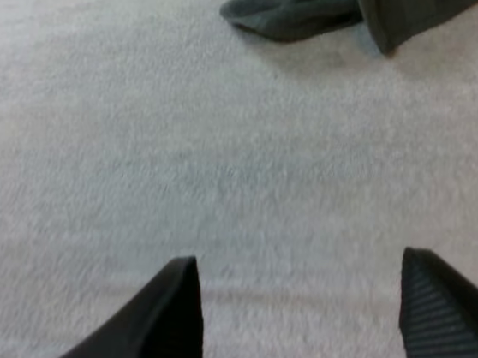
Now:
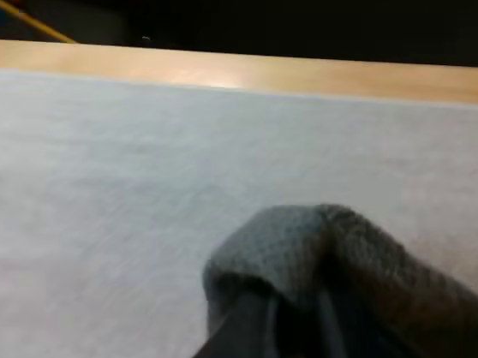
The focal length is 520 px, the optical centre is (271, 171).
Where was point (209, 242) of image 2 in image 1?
[181, 47]
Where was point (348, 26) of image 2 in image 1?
out of view
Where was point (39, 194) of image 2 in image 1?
[43, 49]
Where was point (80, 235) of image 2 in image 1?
[79, 67]
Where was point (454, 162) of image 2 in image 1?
out of view
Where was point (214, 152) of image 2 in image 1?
out of view
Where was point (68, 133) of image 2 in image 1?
[58, 2]
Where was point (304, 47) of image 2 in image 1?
out of view
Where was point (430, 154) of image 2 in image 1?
out of view
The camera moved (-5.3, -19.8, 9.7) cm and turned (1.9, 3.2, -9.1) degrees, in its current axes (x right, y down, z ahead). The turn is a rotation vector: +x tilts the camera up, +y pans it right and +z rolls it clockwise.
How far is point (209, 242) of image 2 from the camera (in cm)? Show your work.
In image 1: (181, 47)
Lens distortion: small
Without the rotation = (181, 47) rotated by (-1.9, -3.2, 9.1) degrees = (171, 49)
Parallax in y = 49 - 242 = -193 px
Pixels from centre = 49 - 171 = -122 px
Depth = (focal length * move down - pixels from centre * move ahead) / parallax = (520 * (-19.8) - (-122) * 9.7) / (-193) = (-10296 - (-1183.4)) / (-193) = -9112.6 / (-193) = 47.2 cm
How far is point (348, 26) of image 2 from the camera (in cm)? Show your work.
In image 1: out of view, so can't triangulate
Depth: about 57.8 cm
